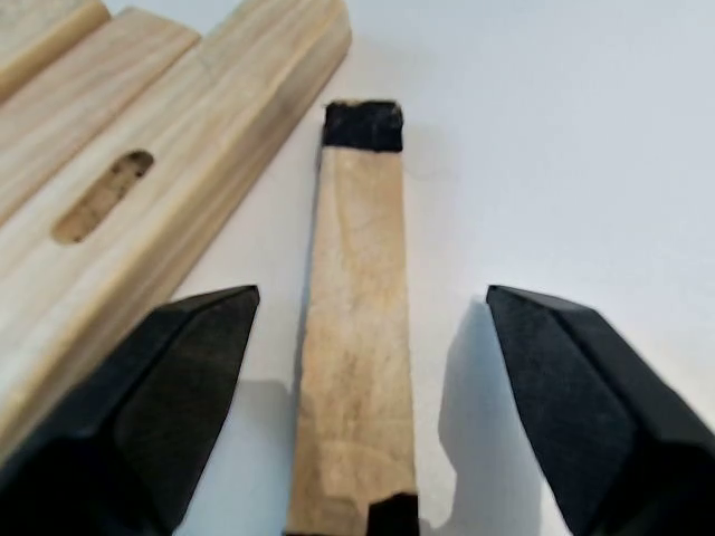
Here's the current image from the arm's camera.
Query: What distance separates the crossbar at pixel (359, 367) from the camera (centimeters)? Roughly is fine.
Result: The crossbar at pixel (359, 367) sits about 8 cm away.
Query: What distance separates point (373, 491) from the camera (centimeters)? Roughly is fine.
Result: Point (373, 491) sits about 7 cm away.
Query: What distance separates point (53, 19) from the camera (centimeters)? Roughly is fine.
Result: Point (53, 19) sits about 11 cm away.
Query: What distance separates point (457, 170) from the camera (centimeters)? Roughly is fine.
Result: Point (457, 170) sits about 12 cm away.
Query: What distance separates point (445, 185) from the camera (centimeters)? Roughly is fine.
Result: Point (445, 185) sits about 12 cm away.
Query: What distance separates point (556, 475) from the camera (centimeters)? Roughly is fine.
Result: Point (556, 475) sits about 6 cm away.
